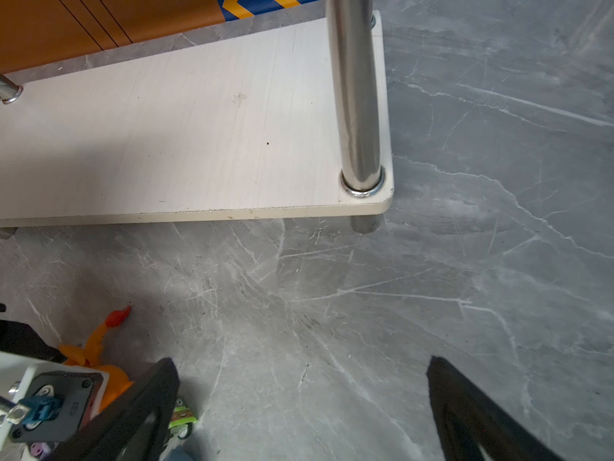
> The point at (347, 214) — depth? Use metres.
0.183
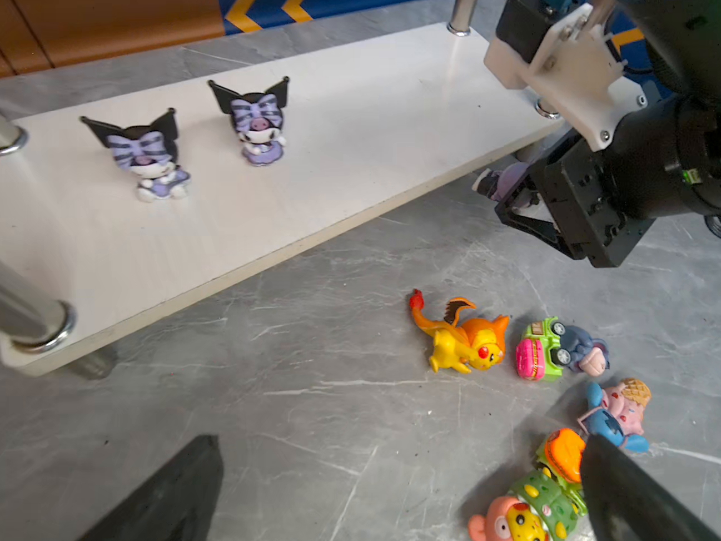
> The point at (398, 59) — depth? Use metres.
0.404
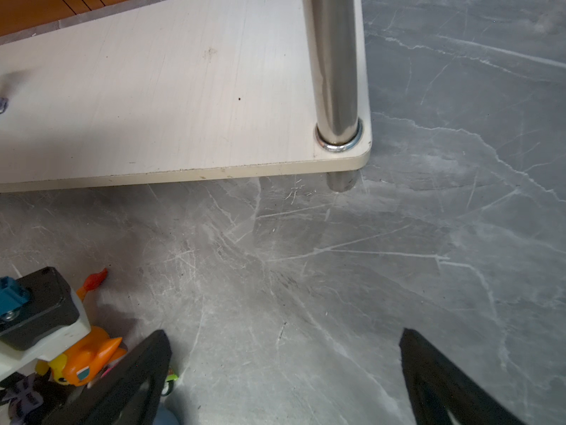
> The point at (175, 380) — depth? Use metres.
0.197
